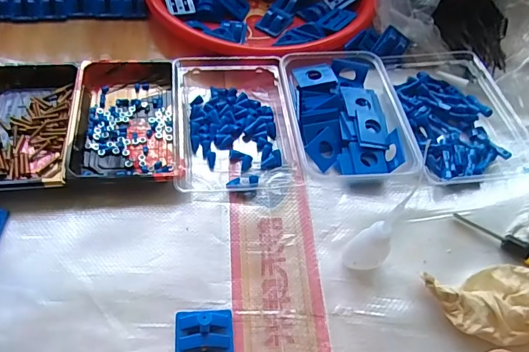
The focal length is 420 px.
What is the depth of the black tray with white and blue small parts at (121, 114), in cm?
44.0
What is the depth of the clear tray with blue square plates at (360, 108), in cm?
44.3
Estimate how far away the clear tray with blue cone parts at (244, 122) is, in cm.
44.2
